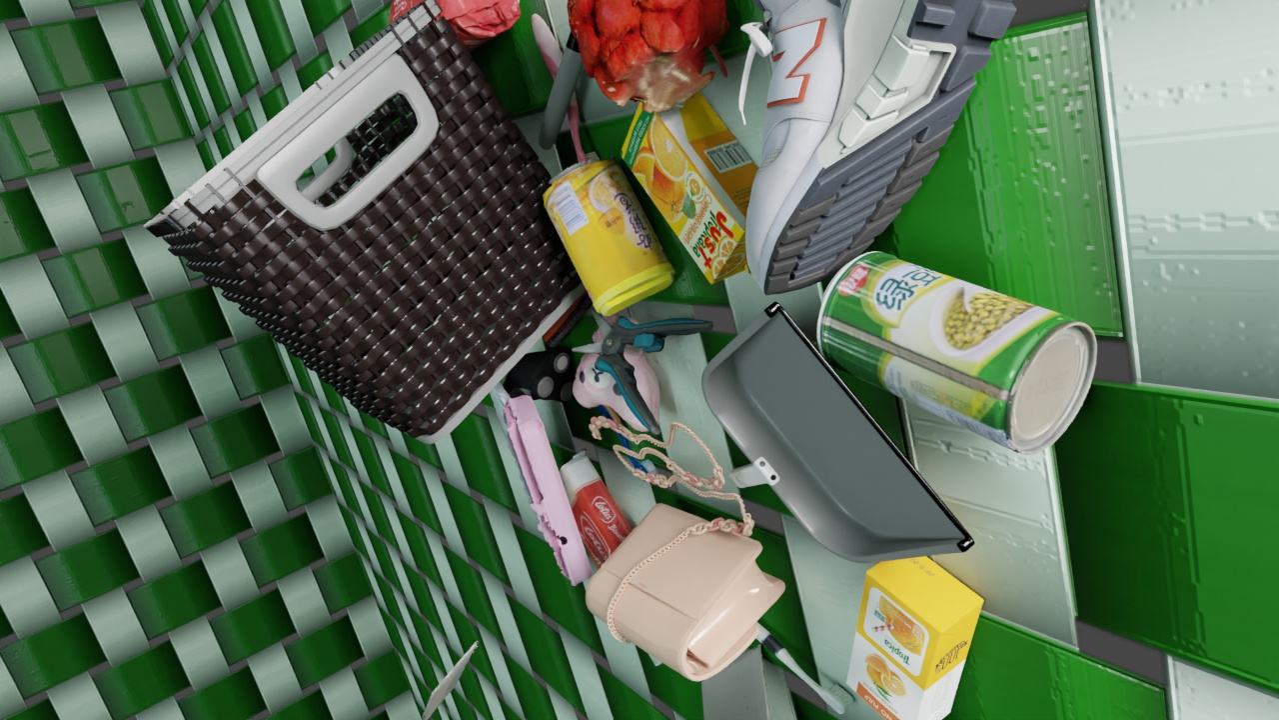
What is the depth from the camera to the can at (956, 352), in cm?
45.8
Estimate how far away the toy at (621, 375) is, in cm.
78.4
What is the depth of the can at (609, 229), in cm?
69.6
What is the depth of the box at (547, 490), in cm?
94.0
